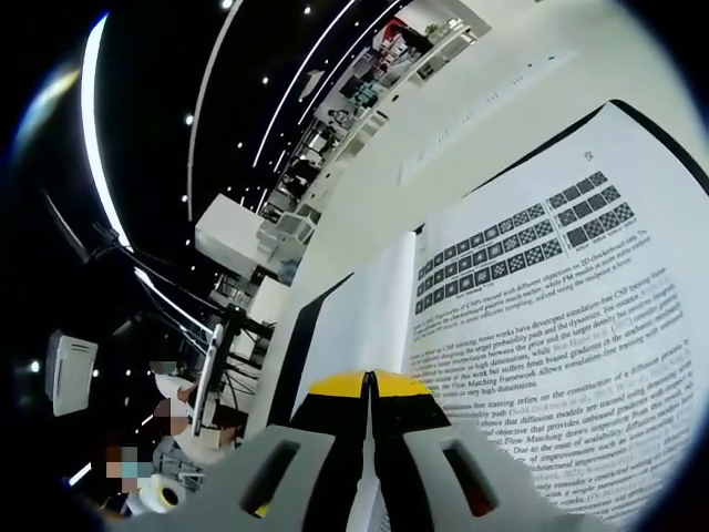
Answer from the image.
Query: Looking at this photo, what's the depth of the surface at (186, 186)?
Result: I'd estimate 281 centimeters.
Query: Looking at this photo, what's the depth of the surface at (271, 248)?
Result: I'd estimate 374 centimeters.
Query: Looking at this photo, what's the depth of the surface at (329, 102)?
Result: I'd estimate 457 centimeters.
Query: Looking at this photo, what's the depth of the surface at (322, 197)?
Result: I'd estimate 258 centimeters.
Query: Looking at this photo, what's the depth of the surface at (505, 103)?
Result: I'd estimate 16 centimeters.
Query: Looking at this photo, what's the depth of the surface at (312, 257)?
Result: I'd estimate 54 centimeters.
